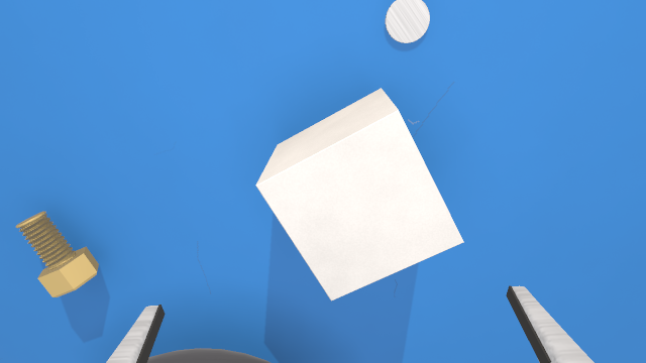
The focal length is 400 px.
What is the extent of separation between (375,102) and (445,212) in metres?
0.056

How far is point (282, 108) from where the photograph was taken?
206 millimetres

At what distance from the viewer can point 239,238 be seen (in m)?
0.234

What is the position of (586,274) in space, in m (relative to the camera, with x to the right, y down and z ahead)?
(0.154, 0.054, 0.235)

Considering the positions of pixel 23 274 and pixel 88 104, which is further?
pixel 23 274

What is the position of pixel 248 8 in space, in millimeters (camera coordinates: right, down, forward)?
(-35, -82, 190)

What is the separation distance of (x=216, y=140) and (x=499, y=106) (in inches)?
5.77

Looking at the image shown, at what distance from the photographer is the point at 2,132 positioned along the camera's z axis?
21.6 centimetres

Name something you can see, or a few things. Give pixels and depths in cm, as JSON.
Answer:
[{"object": "bolt", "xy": [58, 256], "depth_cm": 22.3}, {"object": "coin", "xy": [407, 20], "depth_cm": 18.8}, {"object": "cube", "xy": [357, 197], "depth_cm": 15.6}]

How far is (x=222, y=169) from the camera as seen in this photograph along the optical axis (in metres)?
0.219

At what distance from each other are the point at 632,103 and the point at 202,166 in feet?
0.730

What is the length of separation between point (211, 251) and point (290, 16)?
0.138 metres

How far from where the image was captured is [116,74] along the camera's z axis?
0.203 metres

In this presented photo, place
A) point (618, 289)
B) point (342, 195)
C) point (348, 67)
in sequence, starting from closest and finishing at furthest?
point (342, 195)
point (348, 67)
point (618, 289)

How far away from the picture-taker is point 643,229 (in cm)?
22.3

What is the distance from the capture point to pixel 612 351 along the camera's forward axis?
25.3 cm

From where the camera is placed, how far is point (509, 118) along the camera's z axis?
0.204 m

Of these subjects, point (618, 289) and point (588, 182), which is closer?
point (588, 182)
